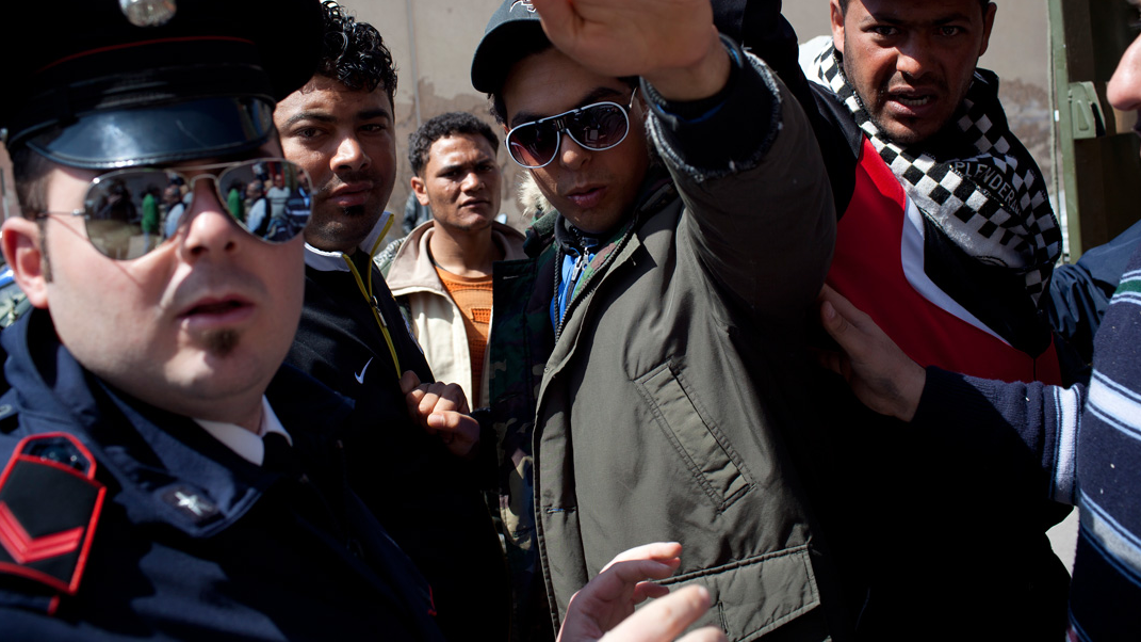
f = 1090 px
what length is the dark sunglasses seen at (230, 186)
Write numbers in words.
fifteen centimetres

